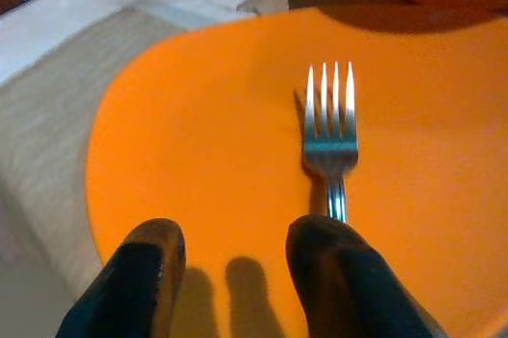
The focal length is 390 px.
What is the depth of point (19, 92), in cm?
29.2
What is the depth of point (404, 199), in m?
0.16
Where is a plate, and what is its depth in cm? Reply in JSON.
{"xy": [195, 140], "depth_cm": 20.4}
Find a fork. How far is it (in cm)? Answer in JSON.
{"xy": [329, 143], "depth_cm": 17.7}
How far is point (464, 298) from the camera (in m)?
0.13
